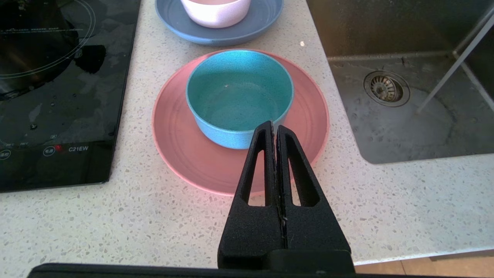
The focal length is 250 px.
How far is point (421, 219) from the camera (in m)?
0.269
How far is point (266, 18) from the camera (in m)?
0.396
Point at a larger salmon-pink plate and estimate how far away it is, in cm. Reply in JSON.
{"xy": [206, 163], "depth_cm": 28.1}
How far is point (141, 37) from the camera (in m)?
0.387
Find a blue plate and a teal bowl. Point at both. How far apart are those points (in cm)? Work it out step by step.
Blue plate: at (234, 35), depth ≈ 38.0 cm
Teal bowl: at (239, 83), depth ≈ 31.9 cm
Gap in the image plane ≈ 8.8 cm
Depth gap = 38.0 - 31.9 = 6.1 cm
Total distance = √(gap in the image plane² + depth gap²) = √(8.8² + 6.1²) = 10.7 cm
